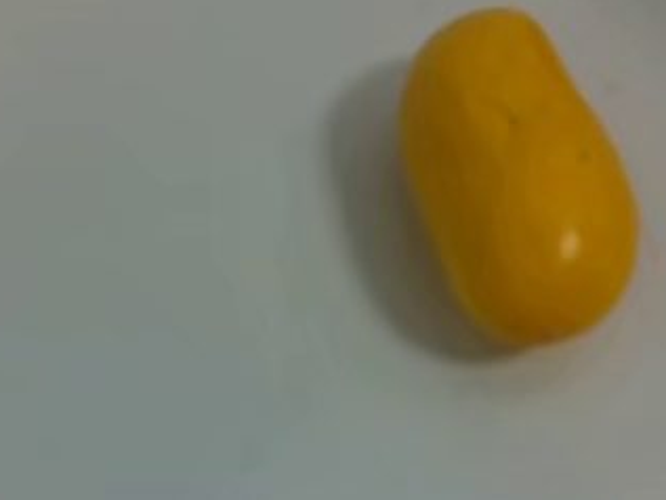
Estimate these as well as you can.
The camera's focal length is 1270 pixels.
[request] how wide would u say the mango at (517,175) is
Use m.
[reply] around 0.059 meters
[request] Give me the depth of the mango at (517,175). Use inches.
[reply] around 14.1 inches
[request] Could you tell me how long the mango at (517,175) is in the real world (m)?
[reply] around 0.102 meters
